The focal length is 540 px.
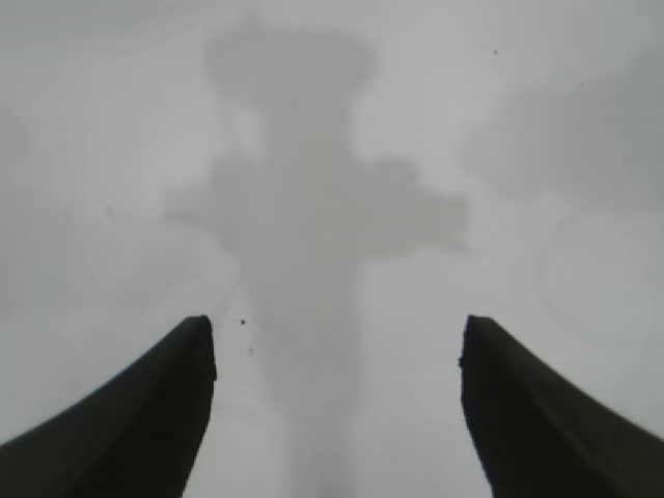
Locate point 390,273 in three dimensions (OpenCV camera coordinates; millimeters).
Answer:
(34, 25, 348)

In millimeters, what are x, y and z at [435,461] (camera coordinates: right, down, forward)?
(67, 158, 376)

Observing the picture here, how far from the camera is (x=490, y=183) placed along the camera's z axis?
33.1 cm

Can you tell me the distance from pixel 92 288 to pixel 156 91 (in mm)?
141

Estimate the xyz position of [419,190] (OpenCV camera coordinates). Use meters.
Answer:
(0.051, -0.028, 0.335)

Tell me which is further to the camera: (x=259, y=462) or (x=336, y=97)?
(x=259, y=462)

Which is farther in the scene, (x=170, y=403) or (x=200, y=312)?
(x=200, y=312)

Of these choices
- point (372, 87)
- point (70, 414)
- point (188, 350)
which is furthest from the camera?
point (372, 87)

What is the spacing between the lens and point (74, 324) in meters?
0.37

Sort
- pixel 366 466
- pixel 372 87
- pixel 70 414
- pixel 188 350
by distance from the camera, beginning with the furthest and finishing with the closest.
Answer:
pixel 366 466, pixel 372 87, pixel 188 350, pixel 70 414

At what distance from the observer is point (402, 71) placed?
319 millimetres

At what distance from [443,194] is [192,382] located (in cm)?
25.3

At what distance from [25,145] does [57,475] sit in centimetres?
34.0

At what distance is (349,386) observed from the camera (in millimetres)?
369

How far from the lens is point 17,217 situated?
0.36 metres

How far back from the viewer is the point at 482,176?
330 mm

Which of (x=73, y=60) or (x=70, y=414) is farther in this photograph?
(x=73, y=60)

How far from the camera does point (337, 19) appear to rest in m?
0.32

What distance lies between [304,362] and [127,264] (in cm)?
13.7

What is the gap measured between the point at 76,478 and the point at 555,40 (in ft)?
1.06

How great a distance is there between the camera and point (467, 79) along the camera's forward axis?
31.8 centimetres

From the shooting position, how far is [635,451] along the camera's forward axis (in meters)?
0.07

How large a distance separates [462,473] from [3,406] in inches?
13.09
